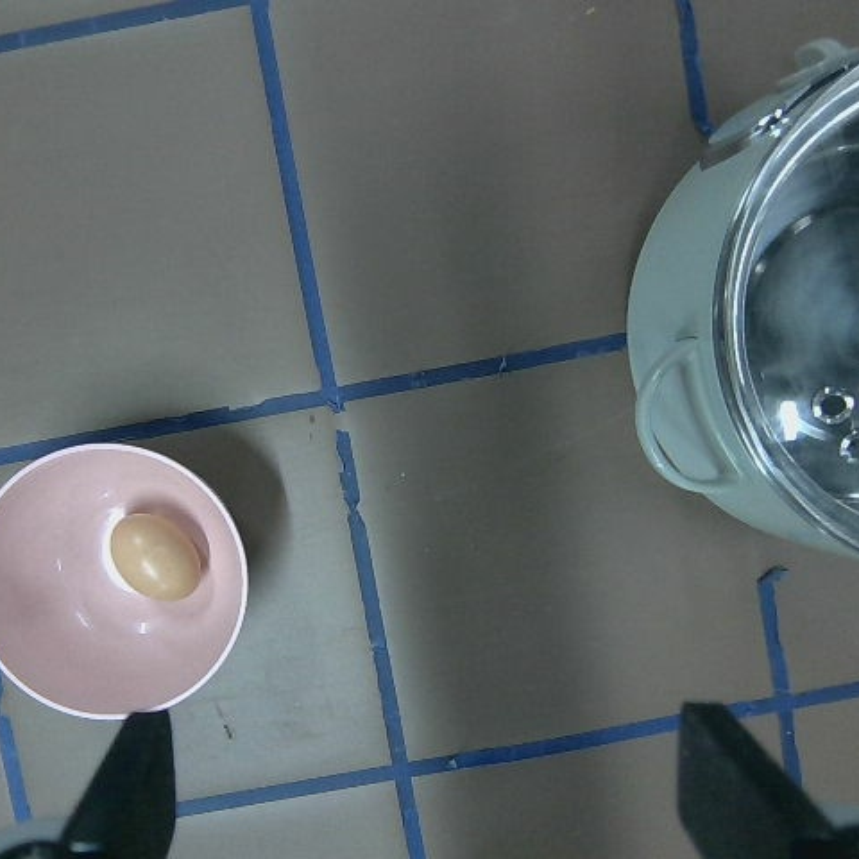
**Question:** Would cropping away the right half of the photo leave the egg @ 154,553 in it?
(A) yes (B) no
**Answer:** A

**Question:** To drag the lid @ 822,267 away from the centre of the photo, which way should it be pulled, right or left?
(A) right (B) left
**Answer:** A

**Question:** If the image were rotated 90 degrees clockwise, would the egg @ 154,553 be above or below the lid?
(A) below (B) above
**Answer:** B

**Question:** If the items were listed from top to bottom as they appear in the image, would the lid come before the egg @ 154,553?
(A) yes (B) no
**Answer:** A

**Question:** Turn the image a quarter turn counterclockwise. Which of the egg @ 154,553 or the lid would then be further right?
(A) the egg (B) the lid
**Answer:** A

